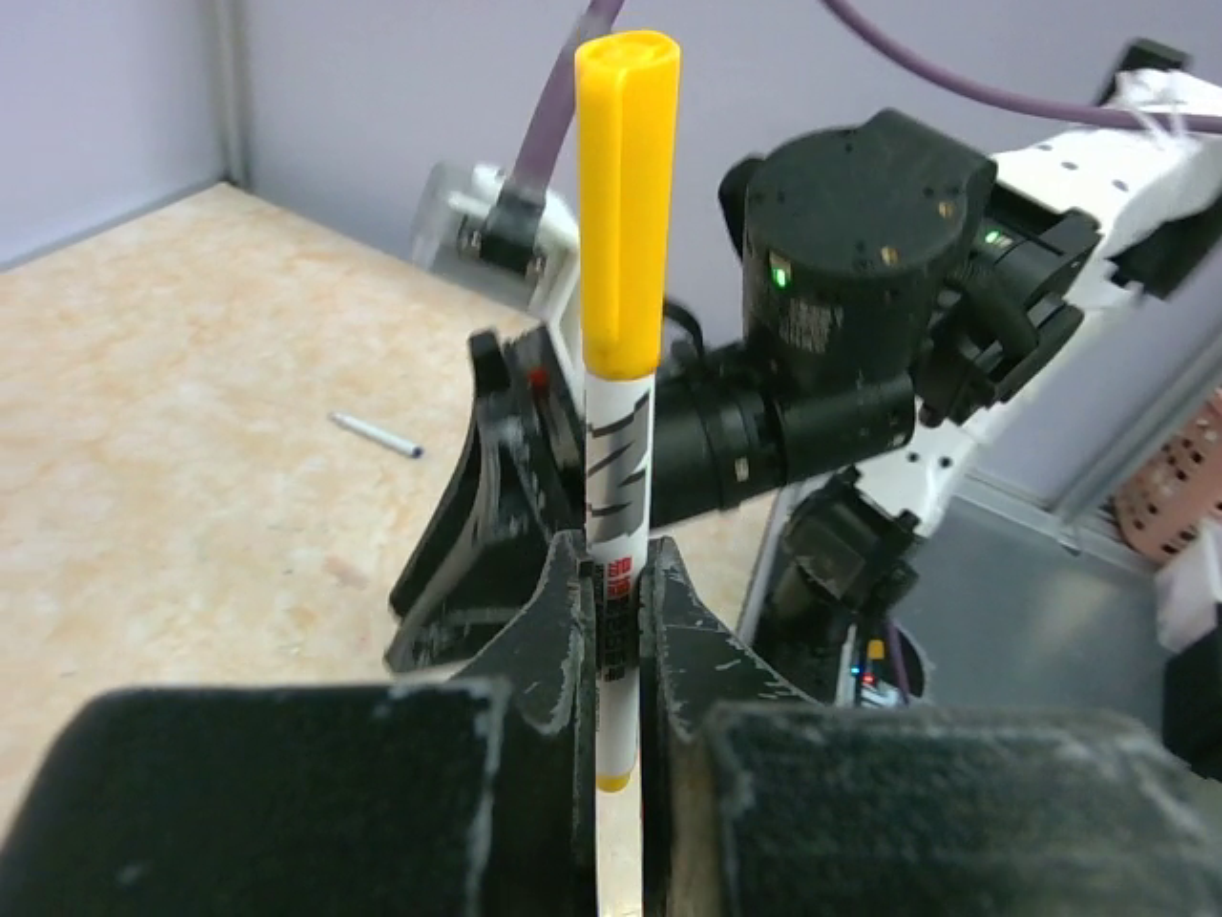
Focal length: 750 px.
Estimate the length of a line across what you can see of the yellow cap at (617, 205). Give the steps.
Actual size ≈ 1.1 cm
Edges: (581, 205), (669, 205)
Size in the image = 669 - 581 = 88 px
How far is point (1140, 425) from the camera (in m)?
0.699
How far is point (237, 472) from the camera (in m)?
0.559
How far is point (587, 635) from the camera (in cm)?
9.3
